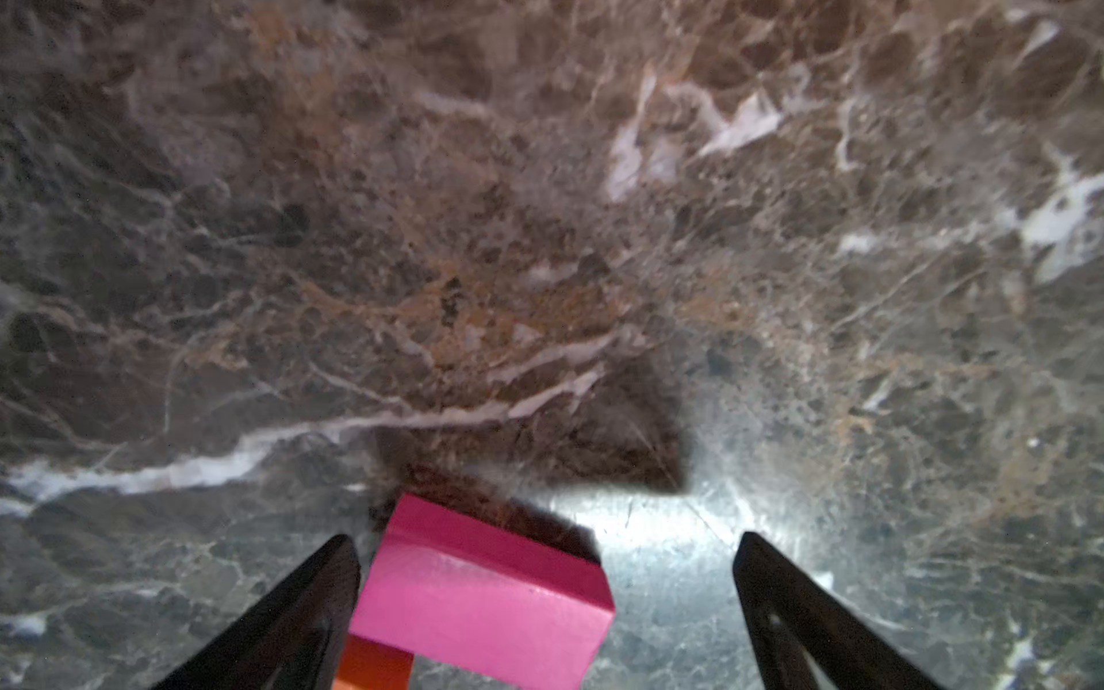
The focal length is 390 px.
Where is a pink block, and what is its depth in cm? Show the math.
Position in the image: (473, 597)
Edges: (373, 561), (599, 645)
Size in the image = sqrt((599 - 373)^2 + (645 - 561)^2) = 241 px
Real size ≈ 5.8 cm
Depth = focal length * real size / size in the image = 390 * 5.8 / 241 = 9.4 cm
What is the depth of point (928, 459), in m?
0.111
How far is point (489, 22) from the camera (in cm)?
8.5
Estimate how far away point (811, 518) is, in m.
0.112
